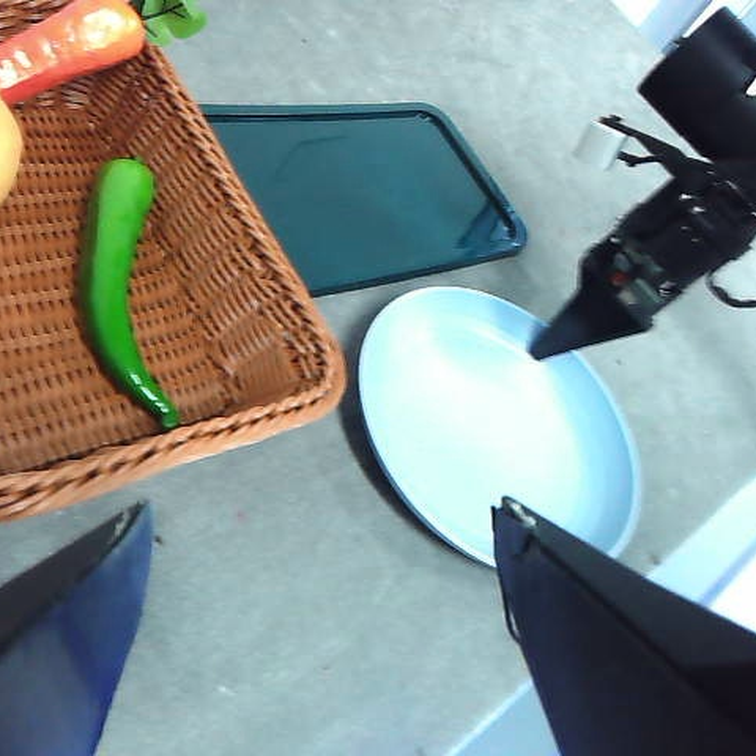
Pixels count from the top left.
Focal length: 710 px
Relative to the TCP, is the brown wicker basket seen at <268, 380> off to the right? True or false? false
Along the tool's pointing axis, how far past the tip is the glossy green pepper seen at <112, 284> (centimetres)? 23.6 cm in the pointing direction.
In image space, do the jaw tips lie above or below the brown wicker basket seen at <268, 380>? The jaw tips appear below the brown wicker basket seen at <268, 380> in the picture.
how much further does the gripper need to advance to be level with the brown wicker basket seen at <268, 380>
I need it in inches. 9.1 in.
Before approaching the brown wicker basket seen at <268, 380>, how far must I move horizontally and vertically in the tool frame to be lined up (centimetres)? It's 2.9 cm to the left and 5.9 cm down.
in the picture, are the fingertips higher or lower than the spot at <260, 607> In the picture, the fingertips appear higher than the spot at <260, 607>.
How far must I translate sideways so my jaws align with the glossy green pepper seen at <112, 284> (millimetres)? Estimate: 106 mm to the left.
